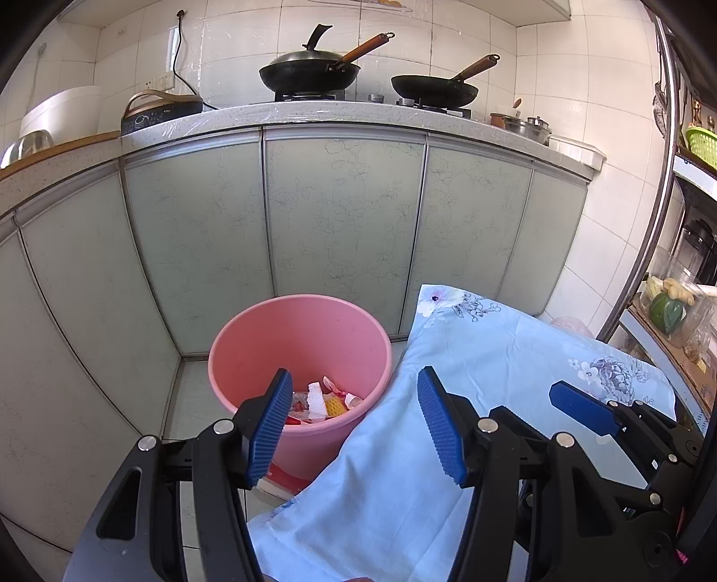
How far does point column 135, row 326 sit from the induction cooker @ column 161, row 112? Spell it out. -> sixty centimetres
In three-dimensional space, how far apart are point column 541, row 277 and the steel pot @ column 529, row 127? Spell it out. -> sixty-two centimetres
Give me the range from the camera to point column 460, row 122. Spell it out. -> fifty-six centimetres
